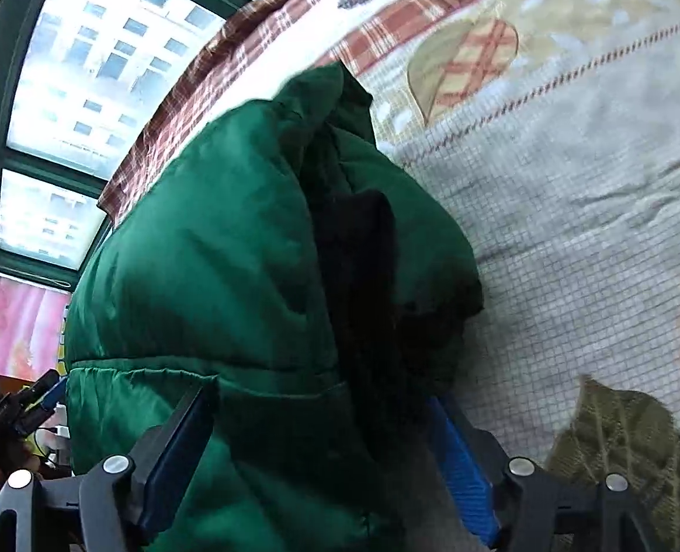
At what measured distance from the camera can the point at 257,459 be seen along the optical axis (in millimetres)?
101

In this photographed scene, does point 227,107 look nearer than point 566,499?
No

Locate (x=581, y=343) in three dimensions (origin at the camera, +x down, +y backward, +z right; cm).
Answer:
(2.5, -11.5, 9.5)

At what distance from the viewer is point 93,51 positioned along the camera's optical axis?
47.0 centimetres

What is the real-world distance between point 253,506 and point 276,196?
0.10 metres

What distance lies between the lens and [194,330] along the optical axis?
0.11 m

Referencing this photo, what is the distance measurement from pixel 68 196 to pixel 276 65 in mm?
817

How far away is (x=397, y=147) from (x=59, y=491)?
0.754 ft

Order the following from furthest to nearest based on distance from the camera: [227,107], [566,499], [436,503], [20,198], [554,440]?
[20,198]
[227,107]
[436,503]
[554,440]
[566,499]

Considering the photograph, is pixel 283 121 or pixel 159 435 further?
pixel 283 121

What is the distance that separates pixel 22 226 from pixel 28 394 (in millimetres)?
930

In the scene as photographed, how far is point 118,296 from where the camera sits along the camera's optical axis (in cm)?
13.2

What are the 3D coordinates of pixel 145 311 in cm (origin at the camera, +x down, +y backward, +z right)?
(1.3, -12.1, -7.4)

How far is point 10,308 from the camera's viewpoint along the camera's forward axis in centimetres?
90.8

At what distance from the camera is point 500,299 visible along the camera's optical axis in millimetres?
145

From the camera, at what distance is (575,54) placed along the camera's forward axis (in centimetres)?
13.9

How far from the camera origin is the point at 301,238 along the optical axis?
103 millimetres

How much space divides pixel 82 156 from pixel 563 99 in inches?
37.93

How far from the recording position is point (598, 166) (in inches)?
4.91

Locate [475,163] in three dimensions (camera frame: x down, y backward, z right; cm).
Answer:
(-5.9, -17.1, 7.1)

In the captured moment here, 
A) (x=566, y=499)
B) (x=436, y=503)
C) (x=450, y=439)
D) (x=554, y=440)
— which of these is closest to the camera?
(x=566, y=499)

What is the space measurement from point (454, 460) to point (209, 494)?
0.266 ft

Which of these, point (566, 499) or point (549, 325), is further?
point (549, 325)
